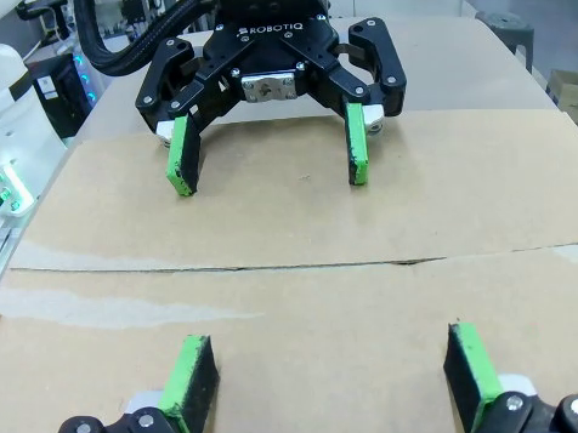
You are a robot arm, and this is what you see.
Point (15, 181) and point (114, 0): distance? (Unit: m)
1.592
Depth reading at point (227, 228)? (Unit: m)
0.198
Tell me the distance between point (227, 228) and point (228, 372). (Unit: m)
0.071
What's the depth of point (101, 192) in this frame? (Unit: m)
0.232
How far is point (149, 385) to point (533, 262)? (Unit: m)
0.158
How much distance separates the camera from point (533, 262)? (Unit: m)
0.163
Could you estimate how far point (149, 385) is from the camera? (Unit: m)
0.146
